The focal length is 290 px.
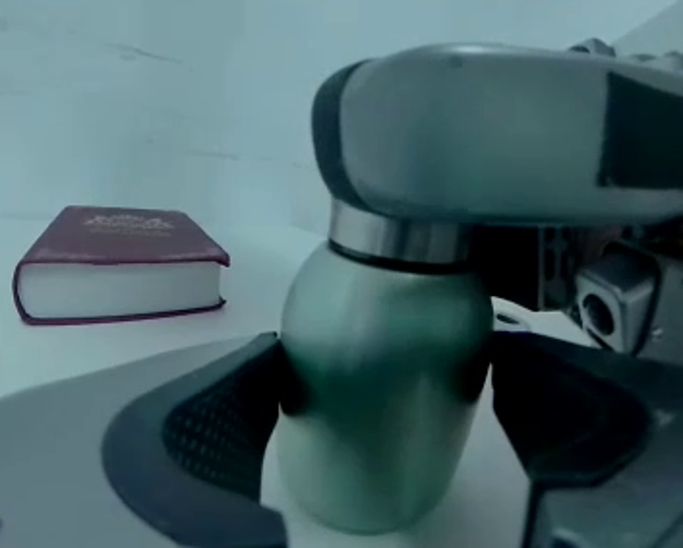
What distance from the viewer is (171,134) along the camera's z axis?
0.449 m

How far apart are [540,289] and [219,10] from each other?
0.661m

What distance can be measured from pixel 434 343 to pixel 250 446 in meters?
0.074

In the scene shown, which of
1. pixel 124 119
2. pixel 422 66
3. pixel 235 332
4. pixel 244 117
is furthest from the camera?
pixel 244 117

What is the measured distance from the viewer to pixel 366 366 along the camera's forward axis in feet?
0.297

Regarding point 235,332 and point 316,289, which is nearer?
point 316,289

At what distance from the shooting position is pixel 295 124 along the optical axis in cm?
59.8

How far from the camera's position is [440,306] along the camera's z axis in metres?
0.088

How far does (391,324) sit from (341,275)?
2.1cm

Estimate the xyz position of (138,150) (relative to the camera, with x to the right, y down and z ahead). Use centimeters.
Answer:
(-35.1, -18.6, 42.4)

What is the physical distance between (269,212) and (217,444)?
59.0 cm

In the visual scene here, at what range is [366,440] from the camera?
101 millimetres

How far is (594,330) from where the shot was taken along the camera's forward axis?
95mm

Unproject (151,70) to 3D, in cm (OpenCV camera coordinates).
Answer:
(-34.0, -31.7, 38.3)

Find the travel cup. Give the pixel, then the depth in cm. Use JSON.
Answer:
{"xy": [386, 372], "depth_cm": 9.0}

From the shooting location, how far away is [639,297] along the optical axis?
0.070 metres

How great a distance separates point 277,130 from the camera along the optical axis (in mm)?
577

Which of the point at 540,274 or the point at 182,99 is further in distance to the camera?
the point at 182,99
